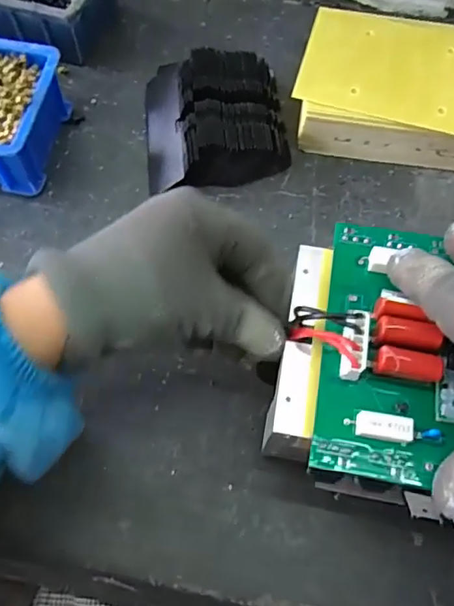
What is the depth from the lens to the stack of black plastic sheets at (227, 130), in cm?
39.9
